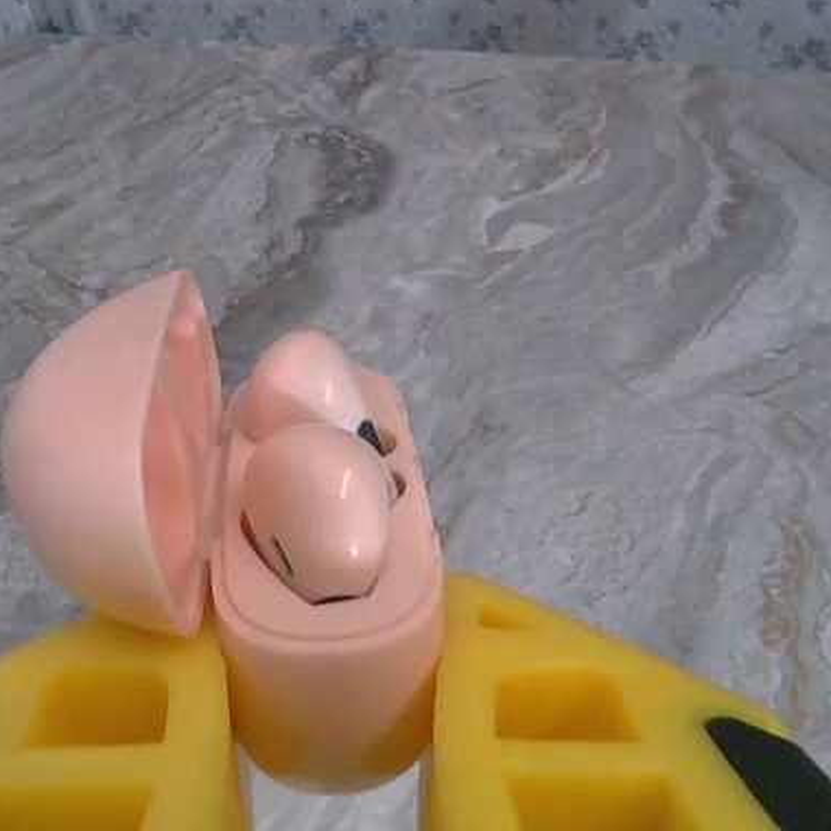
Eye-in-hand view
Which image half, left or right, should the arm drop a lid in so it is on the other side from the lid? right
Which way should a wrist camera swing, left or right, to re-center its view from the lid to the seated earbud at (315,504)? right
